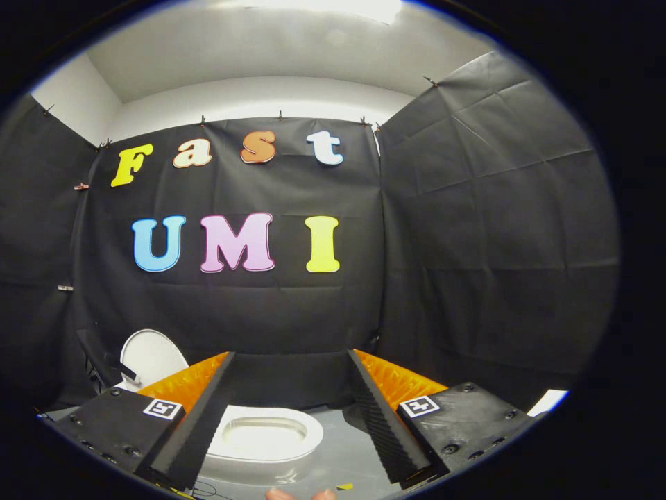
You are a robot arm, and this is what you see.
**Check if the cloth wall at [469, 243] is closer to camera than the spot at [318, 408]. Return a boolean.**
True

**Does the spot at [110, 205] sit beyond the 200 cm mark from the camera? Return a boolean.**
False

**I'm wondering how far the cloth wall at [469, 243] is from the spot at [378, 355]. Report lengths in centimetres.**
approx 82.5 cm

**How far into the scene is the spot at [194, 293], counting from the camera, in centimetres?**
About 90.9 cm from the camera.

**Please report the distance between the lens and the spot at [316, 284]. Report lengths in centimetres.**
Looks like 106.1 cm.

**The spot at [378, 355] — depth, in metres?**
Somewhere near 1.107 m.

